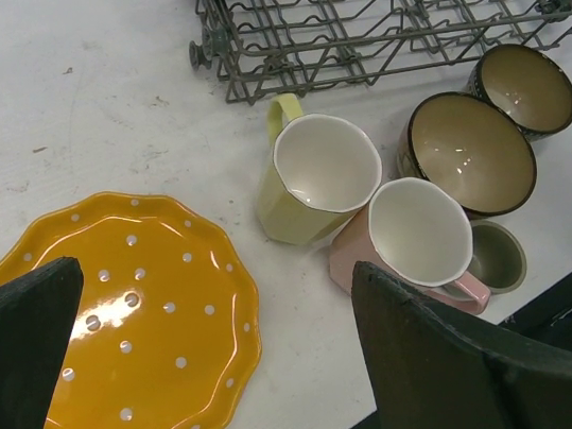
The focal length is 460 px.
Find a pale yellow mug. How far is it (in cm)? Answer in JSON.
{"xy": [325, 168], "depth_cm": 36.5}
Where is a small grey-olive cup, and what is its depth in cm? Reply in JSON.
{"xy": [497, 268], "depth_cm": 42.6}
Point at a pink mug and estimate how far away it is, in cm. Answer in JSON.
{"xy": [406, 234], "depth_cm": 36.2}
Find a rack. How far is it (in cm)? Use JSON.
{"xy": [310, 30], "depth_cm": 53.0}
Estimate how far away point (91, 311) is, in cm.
33.2
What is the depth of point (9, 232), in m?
0.394
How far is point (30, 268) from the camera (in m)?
0.332
